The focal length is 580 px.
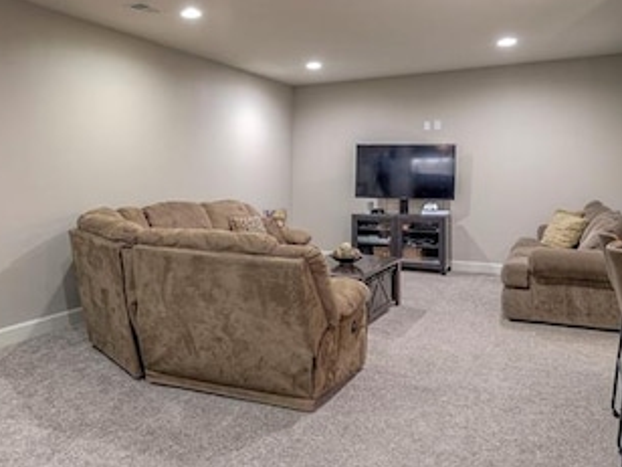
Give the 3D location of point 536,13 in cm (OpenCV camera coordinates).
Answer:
(175, -176, 470)

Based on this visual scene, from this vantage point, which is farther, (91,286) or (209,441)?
(91,286)

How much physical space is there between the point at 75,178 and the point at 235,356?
2296 mm

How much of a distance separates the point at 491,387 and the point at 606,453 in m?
0.80

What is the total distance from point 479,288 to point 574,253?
1.63m

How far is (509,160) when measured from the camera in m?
7.21

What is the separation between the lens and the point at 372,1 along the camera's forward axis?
420cm

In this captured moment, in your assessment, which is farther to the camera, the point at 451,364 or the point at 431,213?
the point at 431,213

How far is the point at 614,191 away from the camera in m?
6.85

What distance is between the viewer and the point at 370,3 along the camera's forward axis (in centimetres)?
425

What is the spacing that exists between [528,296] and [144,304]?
326 cm

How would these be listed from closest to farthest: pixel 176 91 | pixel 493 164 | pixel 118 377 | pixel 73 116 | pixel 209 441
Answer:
pixel 209 441
pixel 118 377
pixel 73 116
pixel 176 91
pixel 493 164

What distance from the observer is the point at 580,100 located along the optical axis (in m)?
6.81

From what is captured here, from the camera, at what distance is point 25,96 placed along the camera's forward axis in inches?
156

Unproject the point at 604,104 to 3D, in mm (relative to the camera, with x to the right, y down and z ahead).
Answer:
(3143, -1448, 6719)

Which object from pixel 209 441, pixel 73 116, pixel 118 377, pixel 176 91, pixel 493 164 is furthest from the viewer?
pixel 493 164

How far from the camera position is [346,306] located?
333 cm

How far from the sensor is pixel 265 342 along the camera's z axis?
3.07 meters

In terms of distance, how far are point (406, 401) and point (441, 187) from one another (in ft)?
14.3

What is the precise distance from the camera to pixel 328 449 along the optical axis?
9.02 ft

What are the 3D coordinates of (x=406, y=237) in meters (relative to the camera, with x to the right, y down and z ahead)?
(1.12, 0.01, 7.38)

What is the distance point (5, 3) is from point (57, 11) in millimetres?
468

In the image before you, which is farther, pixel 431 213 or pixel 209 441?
pixel 431 213
